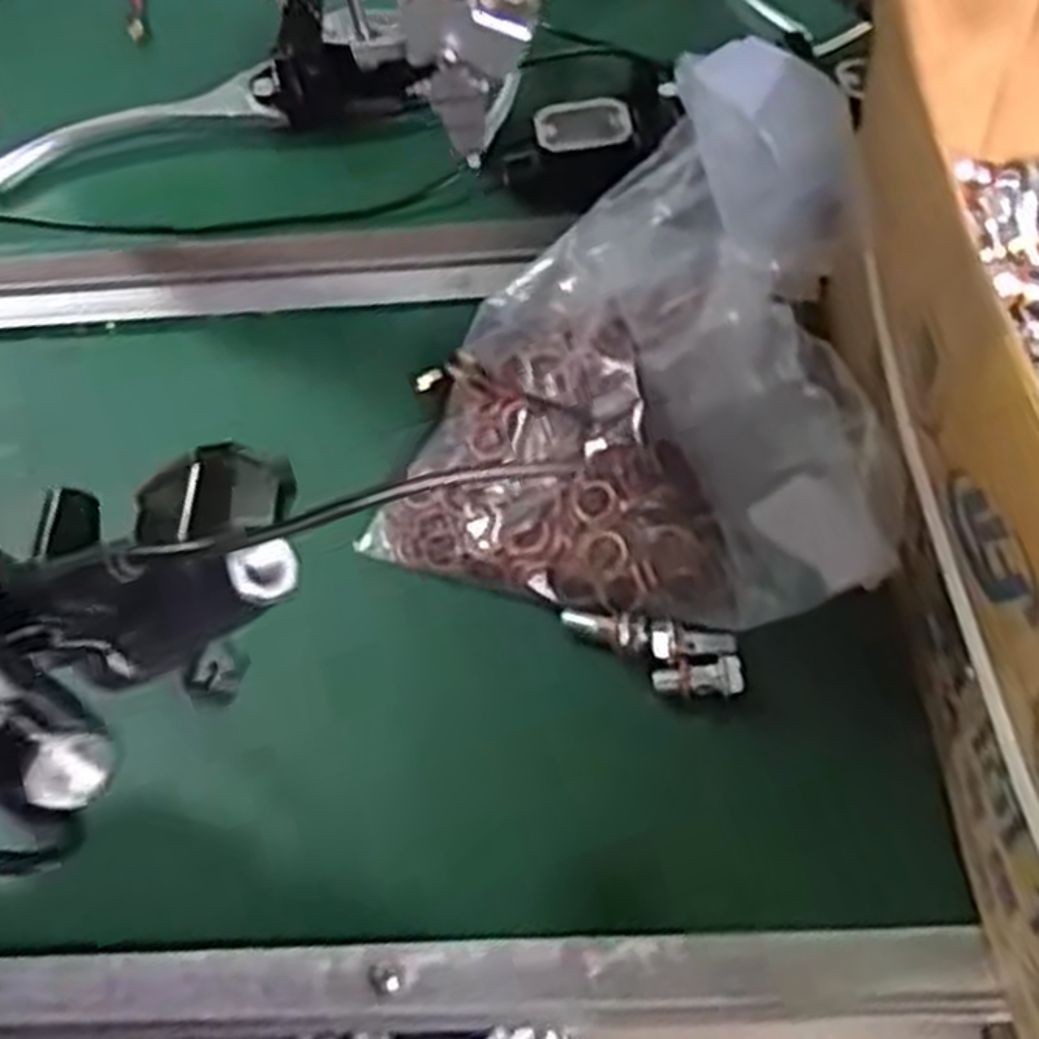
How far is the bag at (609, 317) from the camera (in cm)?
41.0
